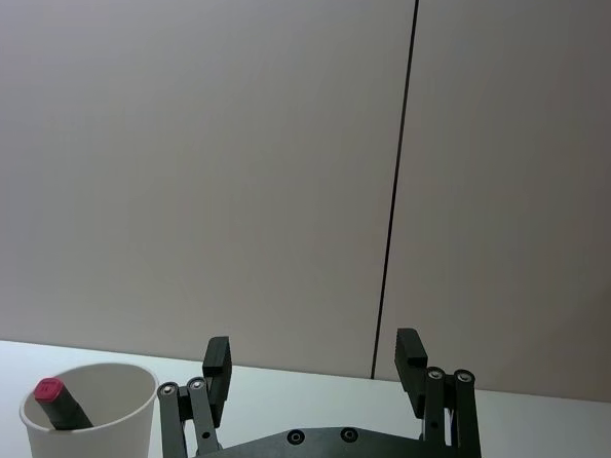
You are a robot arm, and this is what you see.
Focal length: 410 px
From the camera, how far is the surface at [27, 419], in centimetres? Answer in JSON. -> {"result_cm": 26.0}
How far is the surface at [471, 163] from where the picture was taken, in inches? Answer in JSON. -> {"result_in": 18.7}
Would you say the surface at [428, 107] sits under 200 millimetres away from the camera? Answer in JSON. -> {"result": false}
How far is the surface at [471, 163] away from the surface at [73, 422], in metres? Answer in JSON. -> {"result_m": 0.454}
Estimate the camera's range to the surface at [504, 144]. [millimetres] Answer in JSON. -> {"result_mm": 467}
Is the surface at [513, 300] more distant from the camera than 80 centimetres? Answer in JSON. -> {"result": false}
